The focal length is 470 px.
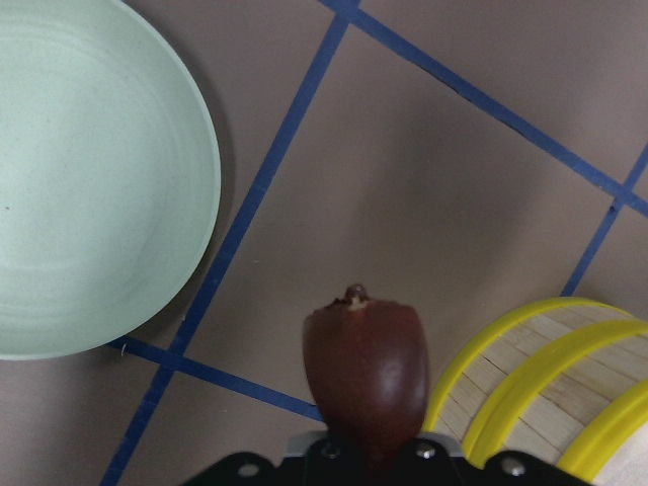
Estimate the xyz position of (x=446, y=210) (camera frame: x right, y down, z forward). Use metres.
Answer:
(0.080, -0.022, 0.319)

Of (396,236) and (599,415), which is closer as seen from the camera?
(599,415)

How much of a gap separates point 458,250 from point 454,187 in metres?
0.044

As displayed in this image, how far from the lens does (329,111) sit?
28.9 centimetres

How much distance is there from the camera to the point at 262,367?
12.22 inches

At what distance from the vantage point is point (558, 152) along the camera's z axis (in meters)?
0.331

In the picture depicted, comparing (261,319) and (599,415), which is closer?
(599,415)

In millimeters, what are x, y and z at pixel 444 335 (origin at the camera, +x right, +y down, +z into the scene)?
(84, 67, 337)

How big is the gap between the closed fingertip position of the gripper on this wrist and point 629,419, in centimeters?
15.1

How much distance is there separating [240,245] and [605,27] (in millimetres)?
289

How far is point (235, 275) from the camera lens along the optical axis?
0.295m

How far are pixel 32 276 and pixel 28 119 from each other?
0.087 m

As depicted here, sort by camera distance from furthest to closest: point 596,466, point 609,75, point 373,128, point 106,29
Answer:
point 609,75
point 373,128
point 106,29
point 596,466

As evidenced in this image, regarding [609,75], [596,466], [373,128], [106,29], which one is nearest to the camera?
[596,466]

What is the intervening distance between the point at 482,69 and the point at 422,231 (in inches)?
4.43

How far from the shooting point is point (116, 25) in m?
0.241

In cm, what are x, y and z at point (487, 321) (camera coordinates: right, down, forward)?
(11.7, 5.8, 34.4)

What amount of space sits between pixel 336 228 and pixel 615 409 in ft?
0.590

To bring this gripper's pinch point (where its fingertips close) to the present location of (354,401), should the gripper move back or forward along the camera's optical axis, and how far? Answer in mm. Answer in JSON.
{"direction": "back", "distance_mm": 39}

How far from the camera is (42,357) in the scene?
25.2 cm

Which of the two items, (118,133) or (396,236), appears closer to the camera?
(118,133)

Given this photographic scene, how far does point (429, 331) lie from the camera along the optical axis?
0.334m

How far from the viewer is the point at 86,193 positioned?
0.263 meters

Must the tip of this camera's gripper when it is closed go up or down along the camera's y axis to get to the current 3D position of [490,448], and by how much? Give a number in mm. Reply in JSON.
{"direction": "down", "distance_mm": 62}

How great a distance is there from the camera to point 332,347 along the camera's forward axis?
12.7cm

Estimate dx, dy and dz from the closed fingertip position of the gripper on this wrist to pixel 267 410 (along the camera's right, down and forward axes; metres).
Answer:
(-0.053, 0.055, 0.156)

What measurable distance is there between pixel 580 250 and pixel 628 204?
52 mm
